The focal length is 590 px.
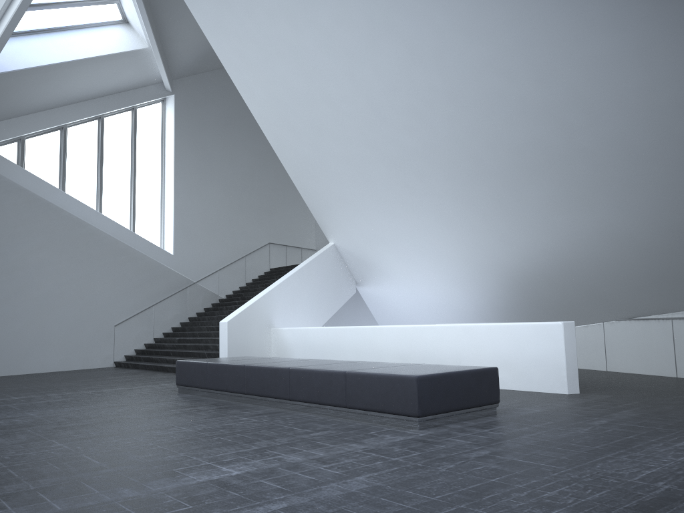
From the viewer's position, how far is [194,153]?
22.0 metres

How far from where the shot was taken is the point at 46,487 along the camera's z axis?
432 centimetres

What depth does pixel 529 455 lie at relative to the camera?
4976mm

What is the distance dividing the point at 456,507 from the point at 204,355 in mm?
12752

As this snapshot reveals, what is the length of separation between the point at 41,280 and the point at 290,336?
7715mm

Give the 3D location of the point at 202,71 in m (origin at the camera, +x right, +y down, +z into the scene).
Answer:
(-5.33, -7.06, 22.55)

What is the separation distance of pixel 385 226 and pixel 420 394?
9687 mm

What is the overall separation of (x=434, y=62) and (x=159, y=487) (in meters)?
8.05

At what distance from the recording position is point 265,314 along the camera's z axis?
48.9 ft

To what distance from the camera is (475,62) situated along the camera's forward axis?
370 inches

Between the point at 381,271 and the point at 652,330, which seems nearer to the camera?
the point at 652,330

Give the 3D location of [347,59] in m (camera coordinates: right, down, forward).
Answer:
(0.11, -3.76, 11.29)

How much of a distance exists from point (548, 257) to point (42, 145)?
14.7 meters

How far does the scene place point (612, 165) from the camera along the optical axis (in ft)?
30.5

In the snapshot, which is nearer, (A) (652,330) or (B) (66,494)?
(B) (66,494)

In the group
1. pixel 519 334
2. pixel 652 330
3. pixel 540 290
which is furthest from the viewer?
pixel 540 290

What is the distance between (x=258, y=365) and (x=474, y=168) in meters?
5.79

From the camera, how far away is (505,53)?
890cm

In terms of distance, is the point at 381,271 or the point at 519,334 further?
the point at 381,271

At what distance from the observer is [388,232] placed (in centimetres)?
1588

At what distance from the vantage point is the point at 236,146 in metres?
24.0

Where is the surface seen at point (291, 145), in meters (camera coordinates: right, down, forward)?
(-1.32, -2.88, 15.45)

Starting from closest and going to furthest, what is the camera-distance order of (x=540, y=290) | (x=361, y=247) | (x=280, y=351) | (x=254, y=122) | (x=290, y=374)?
(x=290, y=374), (x=540, y=290), (x=280, y=351), (x=361, y=247), (x=254, y=122)
